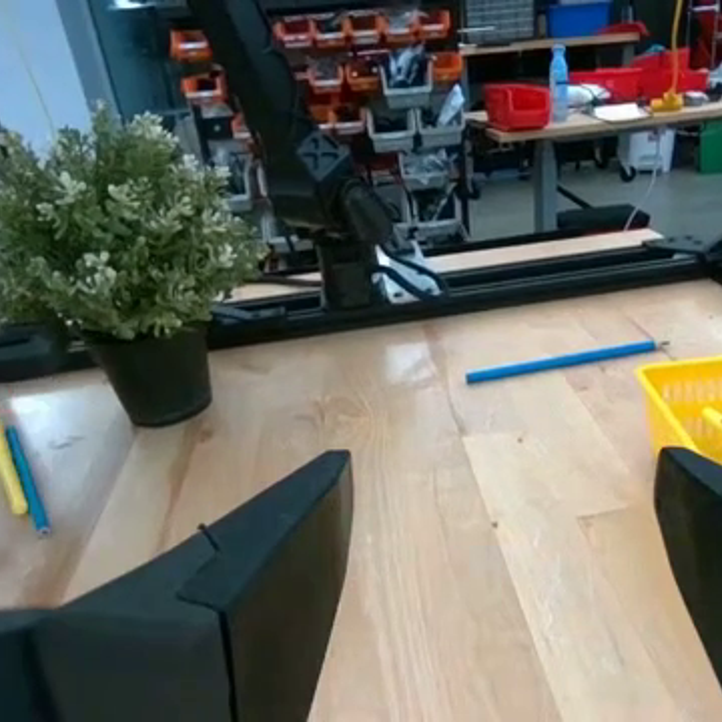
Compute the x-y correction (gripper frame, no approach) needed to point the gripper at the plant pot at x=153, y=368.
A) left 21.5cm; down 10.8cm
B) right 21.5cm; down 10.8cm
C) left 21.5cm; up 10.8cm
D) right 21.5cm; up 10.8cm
A
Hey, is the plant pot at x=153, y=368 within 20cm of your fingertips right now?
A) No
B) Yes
A
